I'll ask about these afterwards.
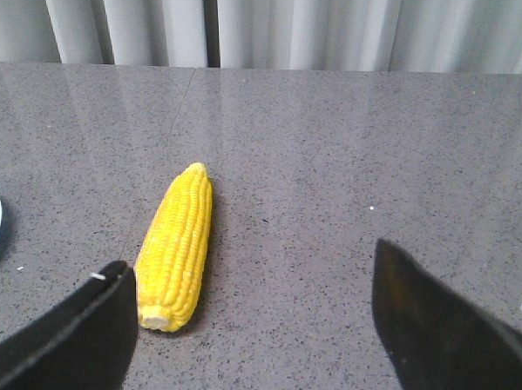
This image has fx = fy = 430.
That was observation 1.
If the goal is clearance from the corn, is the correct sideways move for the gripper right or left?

right

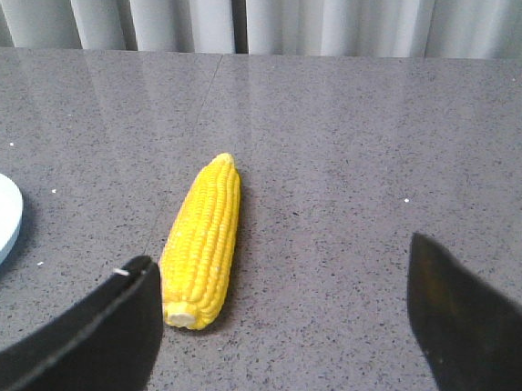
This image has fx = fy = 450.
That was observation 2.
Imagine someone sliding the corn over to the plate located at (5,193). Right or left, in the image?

left

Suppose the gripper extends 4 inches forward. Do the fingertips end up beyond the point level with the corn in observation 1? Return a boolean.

false

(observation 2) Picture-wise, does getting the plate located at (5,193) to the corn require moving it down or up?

down

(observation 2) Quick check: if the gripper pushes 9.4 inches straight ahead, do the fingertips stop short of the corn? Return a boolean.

false

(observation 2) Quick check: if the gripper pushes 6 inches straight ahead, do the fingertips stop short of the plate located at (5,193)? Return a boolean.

true

